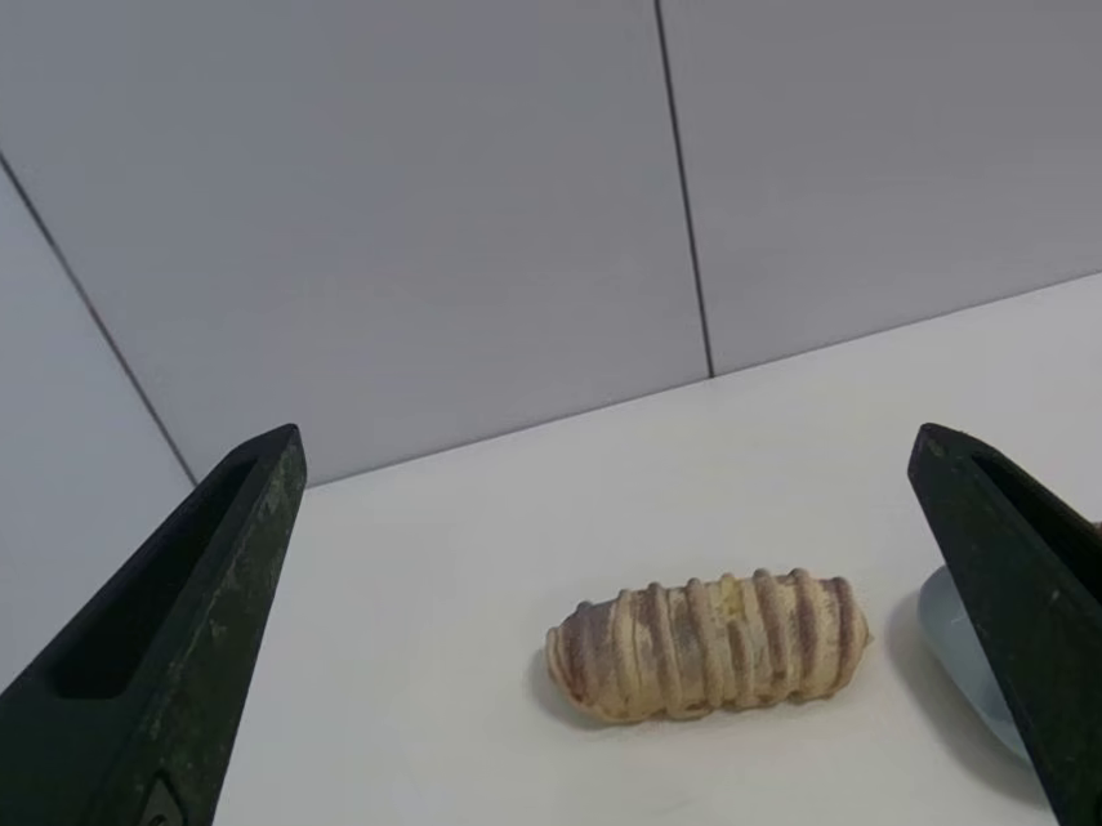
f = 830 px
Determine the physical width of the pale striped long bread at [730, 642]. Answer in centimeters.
5.9

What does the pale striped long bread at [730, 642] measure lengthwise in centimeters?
14.8

